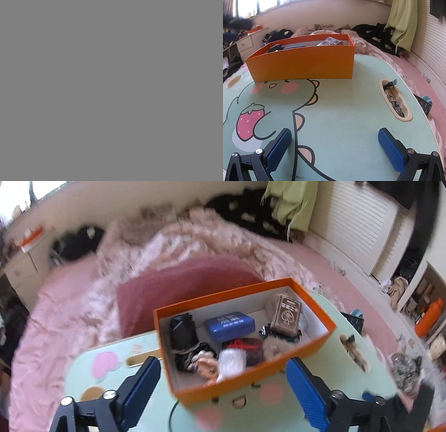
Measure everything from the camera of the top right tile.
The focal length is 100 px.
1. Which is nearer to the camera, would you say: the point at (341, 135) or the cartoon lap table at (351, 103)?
point at (341, 135)
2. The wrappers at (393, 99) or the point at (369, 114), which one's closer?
point at (369, 114)
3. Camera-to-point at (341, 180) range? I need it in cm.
7.6
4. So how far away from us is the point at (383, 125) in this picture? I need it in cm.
13.1
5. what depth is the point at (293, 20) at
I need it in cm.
97.2
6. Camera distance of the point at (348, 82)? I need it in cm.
20.5
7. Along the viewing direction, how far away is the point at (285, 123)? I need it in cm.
12.9
